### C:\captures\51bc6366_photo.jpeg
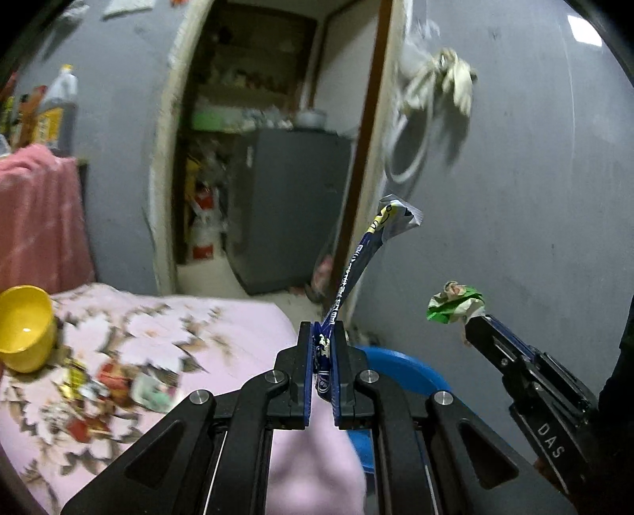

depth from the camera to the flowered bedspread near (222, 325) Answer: 29.8 centimeters
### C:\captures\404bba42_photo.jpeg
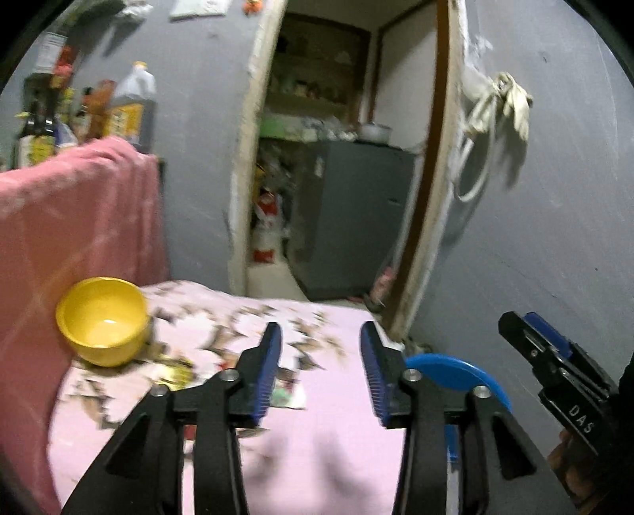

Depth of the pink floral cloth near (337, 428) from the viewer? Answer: 21.2 centimeters
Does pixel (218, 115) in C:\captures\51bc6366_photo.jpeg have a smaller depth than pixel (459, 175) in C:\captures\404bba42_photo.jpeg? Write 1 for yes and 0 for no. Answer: 0
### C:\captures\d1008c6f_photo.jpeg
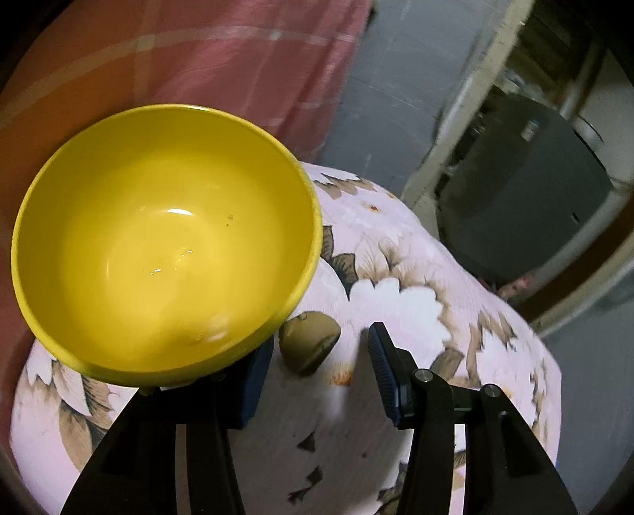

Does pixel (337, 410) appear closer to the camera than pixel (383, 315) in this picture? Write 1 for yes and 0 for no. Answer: 1
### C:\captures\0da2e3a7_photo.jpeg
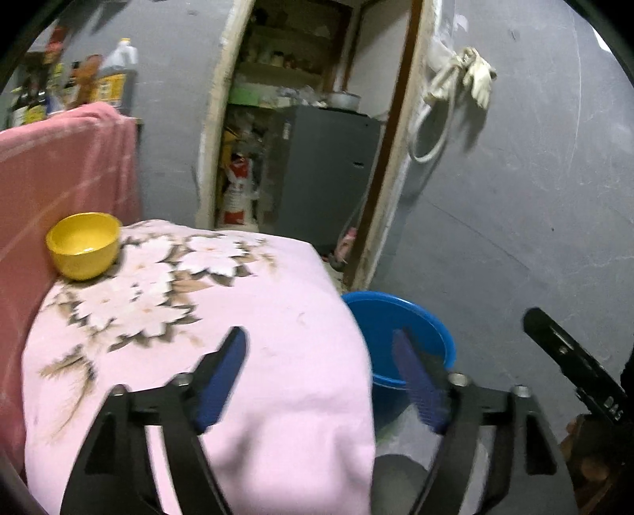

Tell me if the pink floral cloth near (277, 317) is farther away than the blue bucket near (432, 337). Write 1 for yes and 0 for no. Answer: 0
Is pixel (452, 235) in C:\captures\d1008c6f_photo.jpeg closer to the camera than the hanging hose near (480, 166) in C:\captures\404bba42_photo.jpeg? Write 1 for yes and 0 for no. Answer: 0
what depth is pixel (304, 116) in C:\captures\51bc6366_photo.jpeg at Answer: 109.2 centimeters
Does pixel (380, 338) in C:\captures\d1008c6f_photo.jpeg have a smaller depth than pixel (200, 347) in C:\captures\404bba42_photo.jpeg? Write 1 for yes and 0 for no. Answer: 1
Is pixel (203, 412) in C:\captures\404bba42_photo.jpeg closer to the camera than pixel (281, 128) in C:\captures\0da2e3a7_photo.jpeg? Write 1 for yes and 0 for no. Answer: 1
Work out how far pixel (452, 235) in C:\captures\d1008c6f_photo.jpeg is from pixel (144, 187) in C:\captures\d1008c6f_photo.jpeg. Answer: 112.6 centimeters
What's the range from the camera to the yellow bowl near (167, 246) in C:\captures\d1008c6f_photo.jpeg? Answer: 12.5 centimeters
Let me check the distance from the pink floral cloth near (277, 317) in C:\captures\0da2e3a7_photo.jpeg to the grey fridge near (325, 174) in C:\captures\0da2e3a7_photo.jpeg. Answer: 104.9 centimeters
